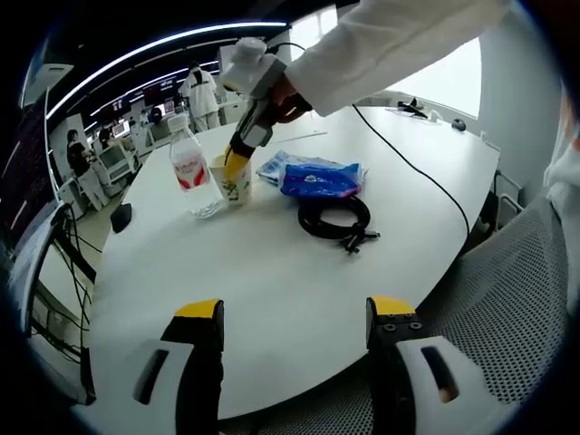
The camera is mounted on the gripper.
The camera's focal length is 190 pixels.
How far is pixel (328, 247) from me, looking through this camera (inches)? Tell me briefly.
The camera sees pixel (328, 247) at a depth of 9.6 in.
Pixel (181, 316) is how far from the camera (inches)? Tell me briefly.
The depth at pixel (181, 316) is 3.1 in.
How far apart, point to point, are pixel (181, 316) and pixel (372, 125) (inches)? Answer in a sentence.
Taking depth into account, pixel (181, 316) and pixel (372, 125) are 36.9 in apart.
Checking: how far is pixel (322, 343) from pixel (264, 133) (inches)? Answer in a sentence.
The real-world distance between pixel (322, 343) and pixel (264, 133) is approximately 9.6 in.
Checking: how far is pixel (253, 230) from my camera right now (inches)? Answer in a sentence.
From the viewpoint of this photo, pixel (253, 230) is 10.9 in away.
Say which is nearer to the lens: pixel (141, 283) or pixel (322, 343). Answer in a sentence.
In the depth comparison of pixel (141, 283) and pixel (322, 343), the closer one is pixel (322, 343).
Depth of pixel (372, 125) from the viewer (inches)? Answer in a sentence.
The estimated depth of pixel (372, 125) from the camera is 30.2 in.
